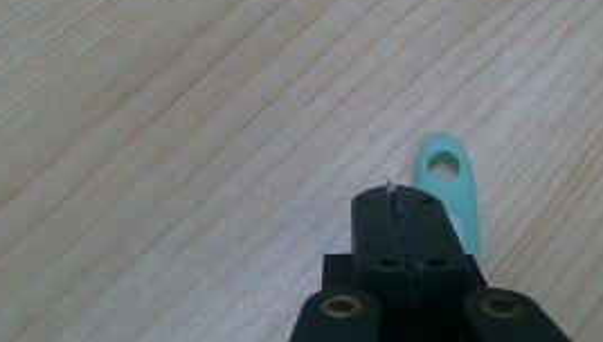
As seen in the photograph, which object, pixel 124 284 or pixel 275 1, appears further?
pixel 275 1

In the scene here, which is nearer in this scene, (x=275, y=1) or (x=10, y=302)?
(x=10, y=302)

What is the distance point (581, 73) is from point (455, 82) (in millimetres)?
33

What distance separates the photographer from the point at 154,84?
0.139 meters

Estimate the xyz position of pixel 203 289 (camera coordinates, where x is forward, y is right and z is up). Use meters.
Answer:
(0.117, -0.023, -0.028)

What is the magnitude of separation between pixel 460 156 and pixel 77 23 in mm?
116

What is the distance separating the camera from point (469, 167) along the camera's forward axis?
11.8 cm

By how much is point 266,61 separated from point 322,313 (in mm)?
86

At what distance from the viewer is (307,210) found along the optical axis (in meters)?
0.121

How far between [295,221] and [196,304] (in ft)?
0.100

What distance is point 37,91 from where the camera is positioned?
0.470 ft

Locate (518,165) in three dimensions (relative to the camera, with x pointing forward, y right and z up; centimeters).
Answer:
(11.8, 5.4, 0.1)

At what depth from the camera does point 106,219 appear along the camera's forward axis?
0.127 m

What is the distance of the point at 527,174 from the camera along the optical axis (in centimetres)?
11.7

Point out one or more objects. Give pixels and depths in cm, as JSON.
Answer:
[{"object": "teal handle", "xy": [451, 185], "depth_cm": 11.6}]

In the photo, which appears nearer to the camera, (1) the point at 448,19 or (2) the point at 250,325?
(2) the point at 250,325

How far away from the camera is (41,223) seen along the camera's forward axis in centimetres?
12.8

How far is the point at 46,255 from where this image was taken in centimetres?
12.5
